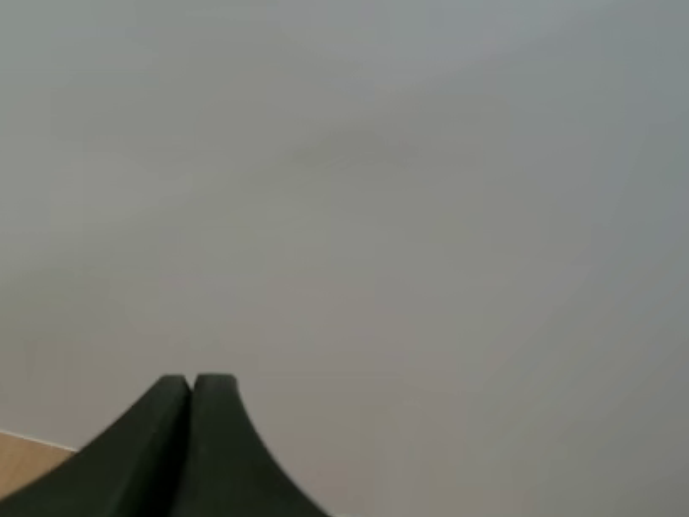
camera-to-surface at x=367, y=152 distance: 29.5 centimeters
range the surface at x=367, y=152 to the surface at x=372, y=139: 0.7 centimeters
farther object (the surface at x=664, y=382 | the surface at x=90, y=429): the surface at x=90, y=429
deeper of the surface at x=372, y=139 and the surface at x=380, y=355: the surface at x=380, y=355
measured depth of the surface at x=482, y=291: 33.5 centimeters
the surface at x=318, y=331 depth value: 36.4 centimeters
true distance the surface at x=482, y=291 to the surface at x=318, y=331: 9.1 centimeters
